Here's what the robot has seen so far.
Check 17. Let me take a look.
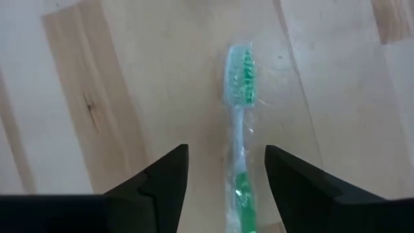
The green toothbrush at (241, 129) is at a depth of 0.117 m.
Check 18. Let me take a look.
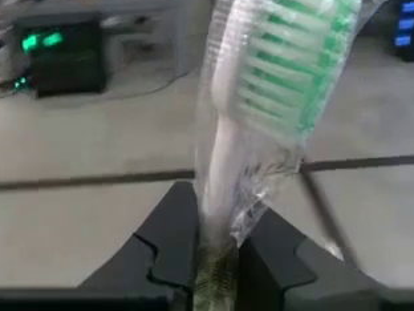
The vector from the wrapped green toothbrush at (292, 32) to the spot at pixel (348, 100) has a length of 2.754 m.
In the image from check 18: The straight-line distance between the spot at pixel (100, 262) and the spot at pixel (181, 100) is 1.321 m.
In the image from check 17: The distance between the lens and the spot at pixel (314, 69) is 0.111 m.
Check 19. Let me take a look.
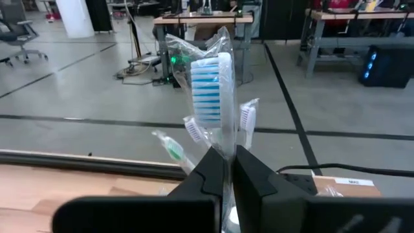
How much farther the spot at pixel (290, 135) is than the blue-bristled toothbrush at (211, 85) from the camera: 1.819 m.
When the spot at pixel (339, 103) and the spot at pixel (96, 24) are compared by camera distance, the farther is the spot at pixel (96, 24).
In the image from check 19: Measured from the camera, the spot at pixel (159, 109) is 2.389 m away.
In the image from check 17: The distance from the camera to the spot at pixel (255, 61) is 0.114 m.
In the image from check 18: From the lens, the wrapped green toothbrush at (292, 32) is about 0.071 m away.
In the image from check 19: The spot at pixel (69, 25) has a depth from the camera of 5.053 m.
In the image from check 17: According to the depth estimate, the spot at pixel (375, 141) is 0.111 m from the camera.
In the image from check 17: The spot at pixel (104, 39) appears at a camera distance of 0.121 m.
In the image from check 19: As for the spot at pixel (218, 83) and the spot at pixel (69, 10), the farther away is the spot at pixel (69, 10).
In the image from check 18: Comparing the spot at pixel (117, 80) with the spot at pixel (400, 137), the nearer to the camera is the spot at pixel (400, 137).
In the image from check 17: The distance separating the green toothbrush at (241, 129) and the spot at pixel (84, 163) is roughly 0.097 m.
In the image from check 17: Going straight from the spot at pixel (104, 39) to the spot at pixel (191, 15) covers 0.053 m.
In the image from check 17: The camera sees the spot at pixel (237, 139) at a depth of 0.118 m.
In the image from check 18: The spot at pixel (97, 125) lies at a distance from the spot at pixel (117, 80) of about 0.604 m.
